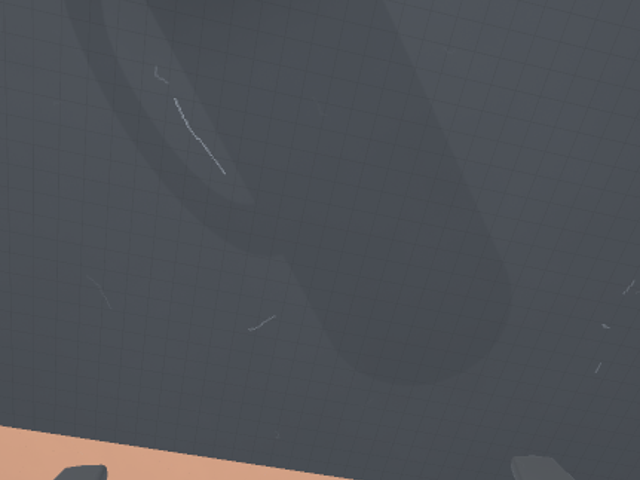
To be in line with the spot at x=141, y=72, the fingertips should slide 5.9 centimeters left.
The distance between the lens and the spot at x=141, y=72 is 26.1 centimeters.
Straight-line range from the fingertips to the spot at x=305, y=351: 18.2 centimeters.
